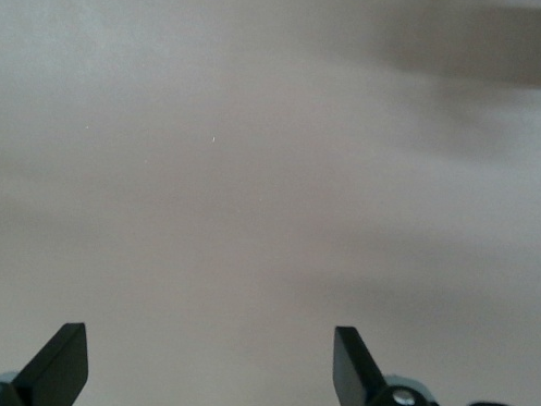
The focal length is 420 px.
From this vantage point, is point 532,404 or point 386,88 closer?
point 386,88

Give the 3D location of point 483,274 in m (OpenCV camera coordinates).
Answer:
(0.296, 0.100, 0.609)

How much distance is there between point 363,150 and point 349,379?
46.7 cm

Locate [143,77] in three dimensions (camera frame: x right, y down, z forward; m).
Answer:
(-0.170, -0.167, 0.543)

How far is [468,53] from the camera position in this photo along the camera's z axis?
54.7 centimetres

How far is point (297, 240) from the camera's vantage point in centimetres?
59.4

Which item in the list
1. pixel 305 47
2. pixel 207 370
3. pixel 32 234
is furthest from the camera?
pixel 207 370

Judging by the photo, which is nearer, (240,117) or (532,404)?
(240,117)

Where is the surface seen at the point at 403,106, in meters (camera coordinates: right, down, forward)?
(0.174, -0.128, 0.559)

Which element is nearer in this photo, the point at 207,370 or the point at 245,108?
the point at 245,108

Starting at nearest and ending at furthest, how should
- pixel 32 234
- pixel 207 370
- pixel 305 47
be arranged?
pixel 305 47 → pixel 32 234 → pixel 207 370

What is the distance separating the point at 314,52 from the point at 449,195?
26.4cm

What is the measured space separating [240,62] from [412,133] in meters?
0.246

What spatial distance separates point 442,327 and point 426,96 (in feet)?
1.071

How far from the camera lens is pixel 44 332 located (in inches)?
24.29

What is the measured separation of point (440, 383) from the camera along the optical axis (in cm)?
64.3

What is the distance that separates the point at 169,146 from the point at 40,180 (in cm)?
19.1

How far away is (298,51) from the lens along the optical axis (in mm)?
541

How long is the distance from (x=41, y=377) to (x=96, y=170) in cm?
49.6

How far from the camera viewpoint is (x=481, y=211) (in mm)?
591

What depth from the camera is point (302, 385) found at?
2.102 ft

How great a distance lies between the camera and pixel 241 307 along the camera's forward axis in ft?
2.013

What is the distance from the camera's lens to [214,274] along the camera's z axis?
0.603 m
